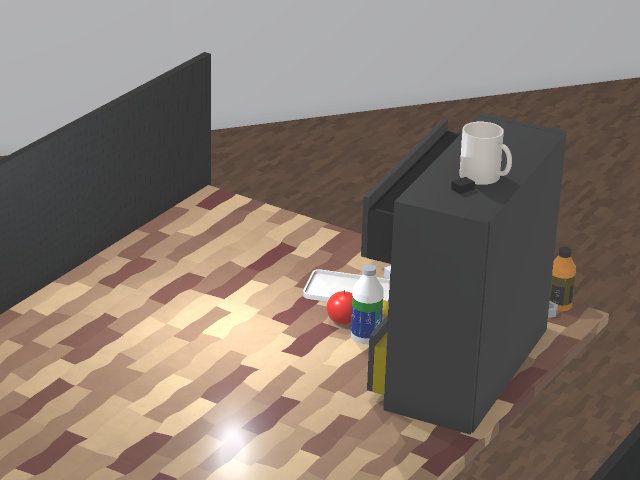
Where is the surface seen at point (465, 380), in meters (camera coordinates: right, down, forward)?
(0.296, 0.286, 3.683)

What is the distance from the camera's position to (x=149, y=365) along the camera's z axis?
393.7 cm

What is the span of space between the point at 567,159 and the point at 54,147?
338.0 cm

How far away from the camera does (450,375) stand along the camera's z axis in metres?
3.694

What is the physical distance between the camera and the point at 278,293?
13.868ft

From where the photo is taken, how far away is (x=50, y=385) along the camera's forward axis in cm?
385.6

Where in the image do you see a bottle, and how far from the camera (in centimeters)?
(563, 279), 415.0 centimeters

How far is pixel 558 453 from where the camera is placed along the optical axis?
17.484 ft

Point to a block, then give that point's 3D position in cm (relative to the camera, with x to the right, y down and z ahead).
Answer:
[463,185], at (28.6, -10.8, 360.4)

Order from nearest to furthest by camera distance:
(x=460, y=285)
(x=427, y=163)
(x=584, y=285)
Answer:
(x=460, y=285)
(x=427, y=163)
(x=584, y=285)

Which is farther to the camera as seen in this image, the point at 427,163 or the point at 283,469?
the point at 427,163

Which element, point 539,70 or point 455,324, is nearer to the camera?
point 455,324

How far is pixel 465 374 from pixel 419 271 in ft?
0.783

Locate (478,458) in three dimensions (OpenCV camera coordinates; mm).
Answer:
(464, 639, 5296)

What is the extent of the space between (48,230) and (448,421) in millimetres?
1067

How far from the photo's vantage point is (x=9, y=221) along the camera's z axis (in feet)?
13.261

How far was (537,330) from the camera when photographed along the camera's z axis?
4038mm

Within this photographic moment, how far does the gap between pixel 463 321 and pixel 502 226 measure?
0.677 feet

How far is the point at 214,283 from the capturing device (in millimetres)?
4260
